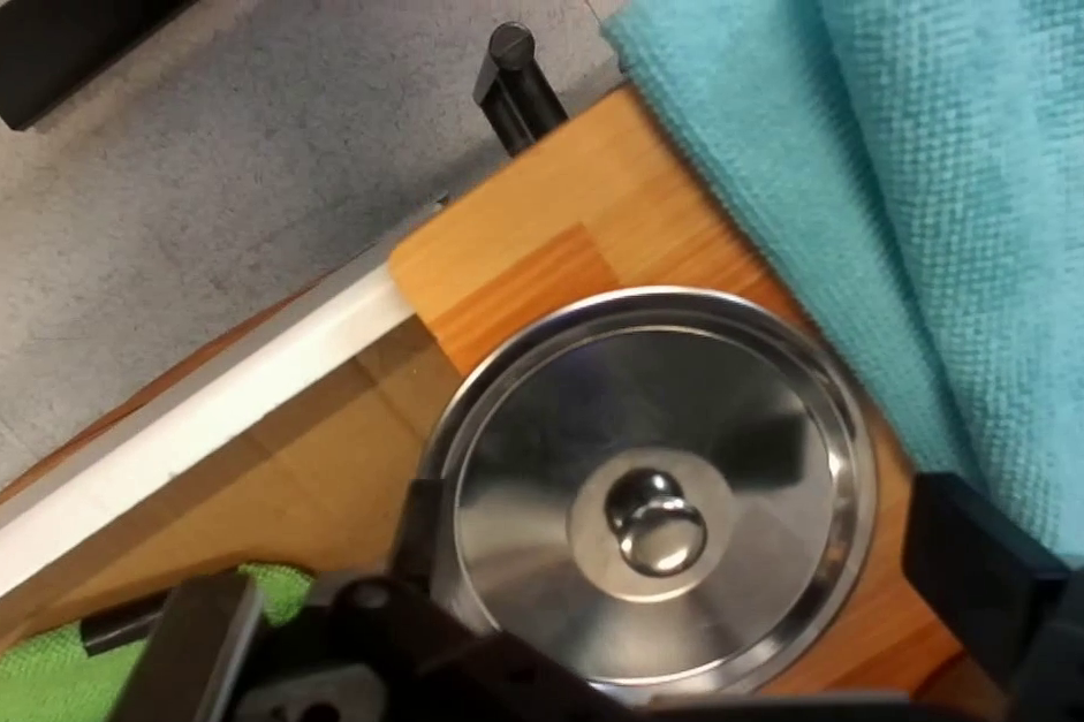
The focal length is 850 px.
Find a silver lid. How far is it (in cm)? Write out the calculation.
Position in the image: (650, 453)
Edges: (460, 391), (853, 581)
Span in pixels = √((853 - 460)² + (581 - 391)²) = 437 px
Physical span ≈ 9.3 cm
Distance = focal length × physical span / span in pixels = 850 × 9.3 / 437 = 18.1 cm
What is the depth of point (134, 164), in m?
0.688
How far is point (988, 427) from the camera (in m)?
0.161
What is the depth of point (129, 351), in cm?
73.0
